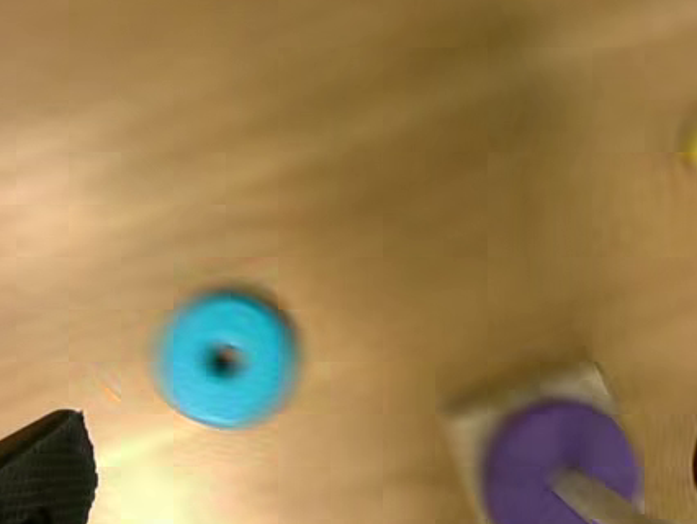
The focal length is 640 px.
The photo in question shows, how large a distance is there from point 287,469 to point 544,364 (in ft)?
0.472

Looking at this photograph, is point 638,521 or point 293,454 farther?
point 293,454

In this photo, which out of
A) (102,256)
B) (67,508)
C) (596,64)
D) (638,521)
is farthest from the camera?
(596,64)

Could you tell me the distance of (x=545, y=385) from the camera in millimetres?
321

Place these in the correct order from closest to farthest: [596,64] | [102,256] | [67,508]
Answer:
[67,508] < [102,256] < [596,64]

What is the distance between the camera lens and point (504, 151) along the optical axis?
1.137 ft

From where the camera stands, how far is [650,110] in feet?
1.169

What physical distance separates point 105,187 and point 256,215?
2.99 inches

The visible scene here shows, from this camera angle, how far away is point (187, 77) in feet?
1.095

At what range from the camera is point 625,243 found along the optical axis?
0.349 metres

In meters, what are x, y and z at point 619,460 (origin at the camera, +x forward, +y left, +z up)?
(0.305, -0.130, -0.096)

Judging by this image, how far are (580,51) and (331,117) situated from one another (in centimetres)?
15.0

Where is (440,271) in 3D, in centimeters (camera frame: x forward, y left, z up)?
(33.9, -4.9, -0.5)

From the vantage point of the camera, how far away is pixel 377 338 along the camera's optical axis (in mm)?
334

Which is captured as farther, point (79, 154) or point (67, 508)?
point (79, 154)

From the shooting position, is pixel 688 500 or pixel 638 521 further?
pixel 688 500

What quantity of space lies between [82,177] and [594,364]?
11.20 inches

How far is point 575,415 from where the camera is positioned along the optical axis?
30.4cm

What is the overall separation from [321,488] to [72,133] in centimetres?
21.8

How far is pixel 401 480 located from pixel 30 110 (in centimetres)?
26.4

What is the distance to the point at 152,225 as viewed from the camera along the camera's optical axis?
328 millimetres

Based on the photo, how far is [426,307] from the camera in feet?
1.106

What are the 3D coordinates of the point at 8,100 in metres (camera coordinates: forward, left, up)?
(0.325, 0.170, 0.081)
